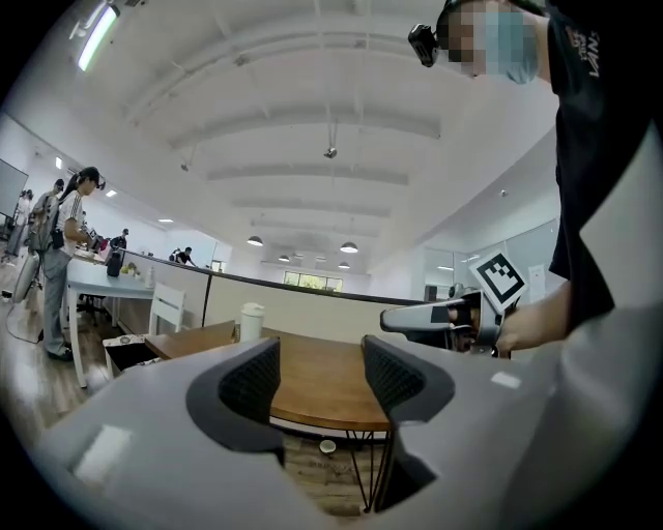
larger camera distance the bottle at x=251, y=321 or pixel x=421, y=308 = bottle at x=251, y=321
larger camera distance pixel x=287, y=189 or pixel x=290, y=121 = pixel x=287, y=189
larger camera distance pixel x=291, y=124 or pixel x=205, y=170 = pixel x=205, y=170
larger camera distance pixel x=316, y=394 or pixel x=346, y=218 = pixel x=346, y=218
